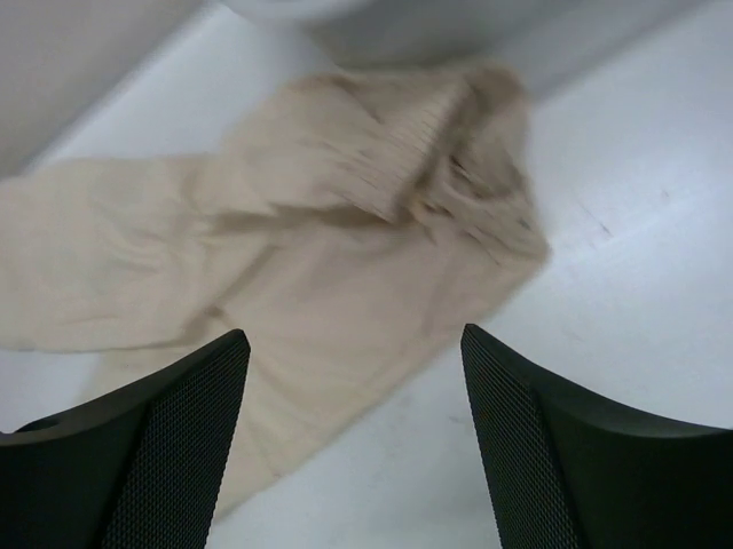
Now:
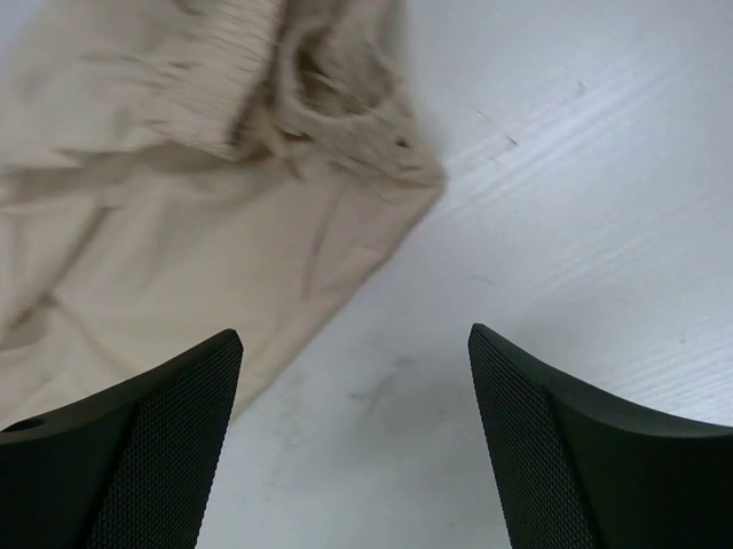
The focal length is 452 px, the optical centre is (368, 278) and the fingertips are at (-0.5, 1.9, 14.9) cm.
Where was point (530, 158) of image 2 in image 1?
[619, 243]
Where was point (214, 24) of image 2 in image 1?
[394, 129]
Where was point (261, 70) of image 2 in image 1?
[422, 162]
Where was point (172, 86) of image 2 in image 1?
[359, 167]
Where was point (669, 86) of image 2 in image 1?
out of view
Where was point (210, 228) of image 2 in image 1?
[357, 271]
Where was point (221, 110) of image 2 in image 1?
[390, 187]
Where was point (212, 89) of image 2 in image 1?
[385, 172]
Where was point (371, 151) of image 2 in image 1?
[499, 226]
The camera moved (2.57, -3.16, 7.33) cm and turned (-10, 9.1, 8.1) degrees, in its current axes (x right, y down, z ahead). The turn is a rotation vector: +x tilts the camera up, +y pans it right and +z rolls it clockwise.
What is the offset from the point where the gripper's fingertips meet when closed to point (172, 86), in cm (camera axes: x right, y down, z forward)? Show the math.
In image 1: (359, 167)
Lens distortion: small
Corrected for the turn = (359, 167) rotated by (10, -9.1, -8.1) degrees = (261, 84)
Disparity in x = 261 - 172 = 89 px
Pixels from centre = 261 - 368 = -107 px
Depth = (focal length * move right - pixels from centre * move ahead) / disparity = (452 * 2.57 - (-107) * 7.33) / 89 = (1161.64 - (-784.31)) / 89 = 1945.95 / 89 = 21.9 cm
Right of the camera ~ -9.6 cm
Down from the camera ~ -9.4 cm
From the fingertips = (right, down, depth) - fingertips = (-9.6, -9.4, 21.9) - (-0.5, 1.9, 14.9) = (-9.1, -11.3, 7.0) cm
Between the fingers? no
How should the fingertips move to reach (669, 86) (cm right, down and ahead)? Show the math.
In image 1: out of view, so can't triangulate
Depth ~ 19.8 cm
Right of the camera ~ 13.4 cm
Down from the camera ~ -8.6 cm
From the fingertips = (right, down, depth) - fingertips = (13.4, -8.6, 19.8) - (-0.5, 1.9, 14.9) = (13.9, -10.5, 4.9) cm
Between the fingers? no
